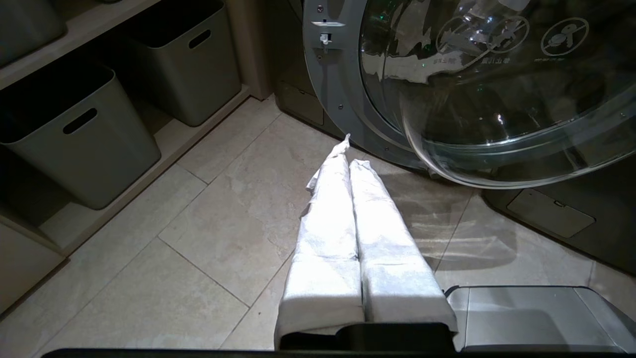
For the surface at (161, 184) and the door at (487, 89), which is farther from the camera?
surface at (161, 184)
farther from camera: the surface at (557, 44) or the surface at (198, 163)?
surface at (198, 163)
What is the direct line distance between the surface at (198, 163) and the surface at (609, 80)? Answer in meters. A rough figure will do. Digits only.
1.01
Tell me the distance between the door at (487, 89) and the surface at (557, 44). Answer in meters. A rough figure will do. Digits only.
0.10
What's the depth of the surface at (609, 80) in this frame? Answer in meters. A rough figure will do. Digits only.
0.47
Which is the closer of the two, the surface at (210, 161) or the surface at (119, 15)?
surface at (119, 15)
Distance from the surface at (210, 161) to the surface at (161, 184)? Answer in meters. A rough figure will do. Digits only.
0.17
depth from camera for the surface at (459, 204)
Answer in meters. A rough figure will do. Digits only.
0.97
